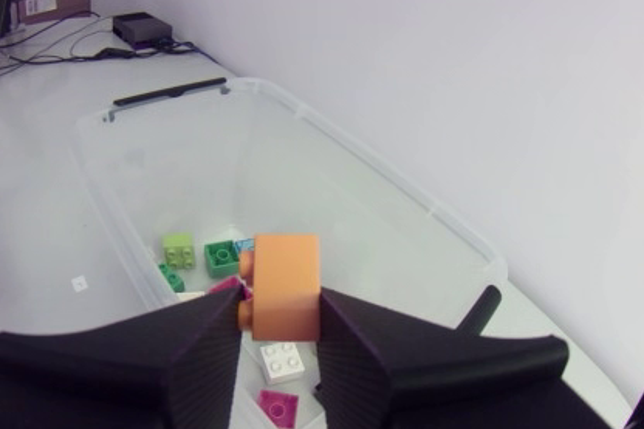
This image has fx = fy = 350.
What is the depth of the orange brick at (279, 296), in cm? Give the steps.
Actual span ~ 3.1 cm
Edge pixels: (279, 234), (279, 341)
Span in the image = 341 - 234 = 107 px
Distance = focal length * actual span / span in the image = 350 * 3.1 / 107 = 10.1 cm
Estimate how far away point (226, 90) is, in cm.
30.9
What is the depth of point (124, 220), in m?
0.17
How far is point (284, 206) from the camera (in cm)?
34.2
